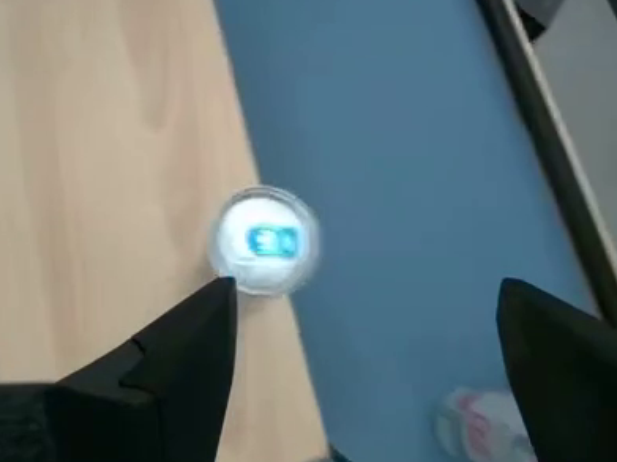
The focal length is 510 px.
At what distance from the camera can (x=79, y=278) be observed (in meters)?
0.343

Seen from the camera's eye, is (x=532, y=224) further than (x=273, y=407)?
Yes

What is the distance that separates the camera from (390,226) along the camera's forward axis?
440mm

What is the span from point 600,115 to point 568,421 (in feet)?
5.806

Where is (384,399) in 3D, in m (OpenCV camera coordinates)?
(0.060, 0.132, 0.405)

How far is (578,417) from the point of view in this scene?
0.253 ft

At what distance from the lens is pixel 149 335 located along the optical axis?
0.078 meters

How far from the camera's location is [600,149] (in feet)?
5.033

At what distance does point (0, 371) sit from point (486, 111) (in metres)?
0.447

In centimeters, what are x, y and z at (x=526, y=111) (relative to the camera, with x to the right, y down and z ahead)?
(21.6, -11.9, 49.7)

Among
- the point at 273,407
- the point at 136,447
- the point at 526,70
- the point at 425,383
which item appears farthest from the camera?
the point at 526,70

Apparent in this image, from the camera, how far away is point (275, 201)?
22.5cm

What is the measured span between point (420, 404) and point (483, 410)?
2.34 inches

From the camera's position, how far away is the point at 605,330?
81 mm

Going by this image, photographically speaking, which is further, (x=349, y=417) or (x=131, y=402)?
(x=349, y=417)

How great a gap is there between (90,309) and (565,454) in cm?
31.7

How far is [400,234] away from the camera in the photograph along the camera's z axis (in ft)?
1.445

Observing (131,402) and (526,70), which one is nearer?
(131,402)

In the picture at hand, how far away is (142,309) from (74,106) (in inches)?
6.00

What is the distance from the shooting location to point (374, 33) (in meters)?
0.483

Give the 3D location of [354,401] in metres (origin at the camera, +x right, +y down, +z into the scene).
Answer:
(0.036, 0.131, 0.400)

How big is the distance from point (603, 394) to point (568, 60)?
1810 millimetres

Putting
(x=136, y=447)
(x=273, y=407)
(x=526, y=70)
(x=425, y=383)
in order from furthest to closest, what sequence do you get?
(x=526, y=70), (x=425, y=383), (x=273, y=407), (x=136, y=447)
